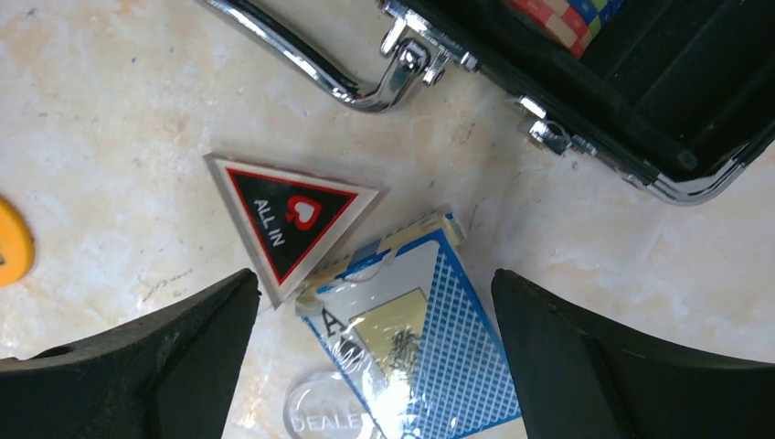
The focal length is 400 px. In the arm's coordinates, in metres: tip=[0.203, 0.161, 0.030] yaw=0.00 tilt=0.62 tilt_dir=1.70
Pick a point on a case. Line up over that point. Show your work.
Case: pixel (657, 104)
Going straight down, the gripper lands at: (377, 276)
Gap right in the image ≈ 0.094 m
Gap up in the image ≈ 0.063 m
Image right, in the arm's axes = (cos(yaw), sin(yaw)) = (cos(0.00), sin(0.00)) = (1.000, 0.000)
Image up, in the arm's axes = (-sin(yaw), cos(yaw)) = (0.000, 1.000)
Move = gap right × image right + gap up × image up = 0.094 × (1.000, 0.000) + 0.063 × (0.000, 1.000) = (0.094, 0.063) m
New position = tip + move = (0.203, 0.161) + (0.094, 0.063) = (0.297, 0.224) m
Length of the move = √(0.094² + 0.063²) = 0.113 m
Already lined up (within 0.02 m)? 0.113 ≥ 0.02, so no
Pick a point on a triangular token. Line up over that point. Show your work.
Triangular token: pixel (294, 209)
Going straight down, the gripper lands at: (377, 276)
Gap right in the image ≈ -0.035 m
Gap up in the image ≈ 0.020 m
Image right, in the arm's axes = (cos(yaw), sin(yaw)) = (cos(0.00), sin(0.00)) = (1.000, 0.000)
Image up, in the arm's axes = (-sin(yaw), cos(yaw)) = (0.000, 1.000)
Move = gap right × image right + gap up × image up = -0.035 × (1.000, 0.000) + 0.020 × (0.000, 1.000) = (-0.035, 0.020) m
New position = tip + move = (0.203, 0.161) + (-0.035, 0.020) = (0.168, 0.181) m
Length of the move = √((-0.035)² + 0.020²) = 0.040 m
Already lined up (within 0.02 m)? 0.040 ≥ 0.02, so no
